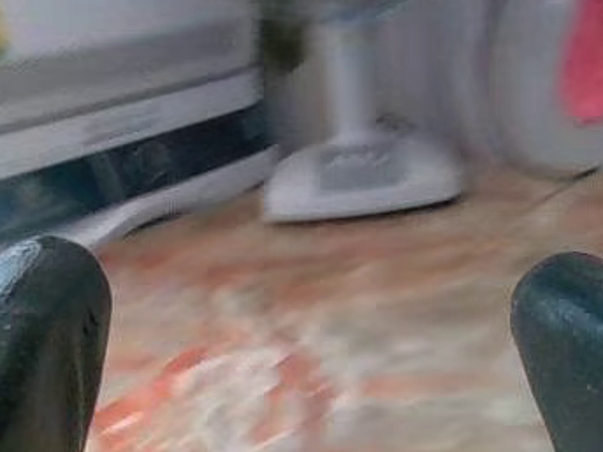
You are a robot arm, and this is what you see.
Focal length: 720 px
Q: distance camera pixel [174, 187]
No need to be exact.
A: approximately 105 cm
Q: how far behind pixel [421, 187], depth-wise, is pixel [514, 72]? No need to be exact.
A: approximately 17 cm
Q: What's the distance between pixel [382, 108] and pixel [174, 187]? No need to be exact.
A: approximately 34 cm
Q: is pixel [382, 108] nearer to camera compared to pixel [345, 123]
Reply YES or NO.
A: NO
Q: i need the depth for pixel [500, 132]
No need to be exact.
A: approximately 100 cm
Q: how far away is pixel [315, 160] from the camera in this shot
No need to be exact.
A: approximately 89 cm
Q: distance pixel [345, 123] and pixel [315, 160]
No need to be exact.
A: approximately 7 cm
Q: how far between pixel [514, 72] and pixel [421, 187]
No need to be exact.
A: approximately 28 cm
